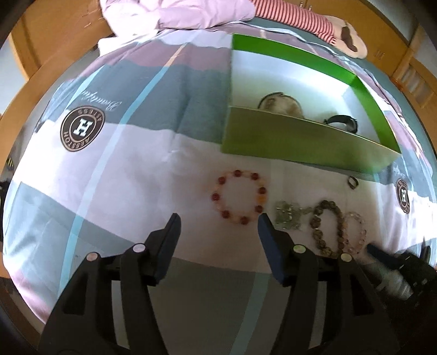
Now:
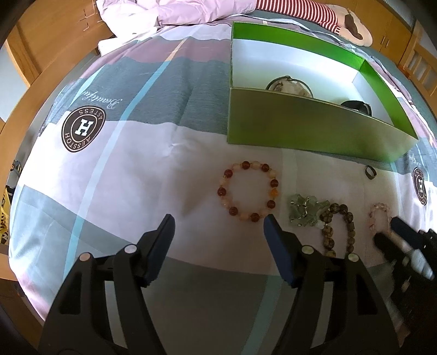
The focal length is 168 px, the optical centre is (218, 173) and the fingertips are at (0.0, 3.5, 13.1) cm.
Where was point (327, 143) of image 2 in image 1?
[313, 155]
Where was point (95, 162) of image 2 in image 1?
[95, 163]
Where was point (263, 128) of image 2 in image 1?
[254, 141]
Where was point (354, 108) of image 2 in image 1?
[341, 123]
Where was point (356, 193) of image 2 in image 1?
[338, 201]
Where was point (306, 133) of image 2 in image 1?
[294, 146]
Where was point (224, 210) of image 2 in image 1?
[217, 213]
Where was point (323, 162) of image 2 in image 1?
[308, 173]
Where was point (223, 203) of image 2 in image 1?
[216, 207]
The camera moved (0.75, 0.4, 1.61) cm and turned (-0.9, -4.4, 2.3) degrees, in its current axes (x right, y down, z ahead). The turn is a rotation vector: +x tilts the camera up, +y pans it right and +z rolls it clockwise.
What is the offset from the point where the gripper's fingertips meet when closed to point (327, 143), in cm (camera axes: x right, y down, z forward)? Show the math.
Match in image 1: (313, 155)
Lens distortion: too large to triangulate
Estimated depth ≈ 15.0 cm
Right of the camera ≈ 11.6 cm
Down from the camera ≈ -3.2 cm
Offset = (right, down, depth) - fingertips = (11.6, -3.2, 15.0) - (0.0, 3.5, 13.1) = (11.6, -6.7, 1.9) cm
Would closing now pinch that exact spot? no
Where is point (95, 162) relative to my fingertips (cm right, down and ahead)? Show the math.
Match in image 1: (95, 163)
Lens distortion: significant, but it mostly cancels in the depth
With the camera's turn undone = (95, 163) rotated by (0.9, 4.4, -2.3) degrees = (113, 165)
Shift in x = 113 - 95 = 18 px
Pixels from centre = 113 - 218 = -105 px
Depth = (focal length × move right - pixels from centre × move ahead) / shift = (168 × 0.75 - (-105) × 1.61) / 18 = (126 - (-169.05)) / 18 = 295.05 / 18 = 16.4 cm
Right of the camera ≈ -14.9 cm
Down from the camera ≈ -1.4 cm
Offset = (right, down, depth) - fingertips = (-14.9, -1.4, 16.4) - (0.0, 3.5, 13.1) = (-14.9, -4.9, 3.3) cm
Would closing now pinch that exact spot? no
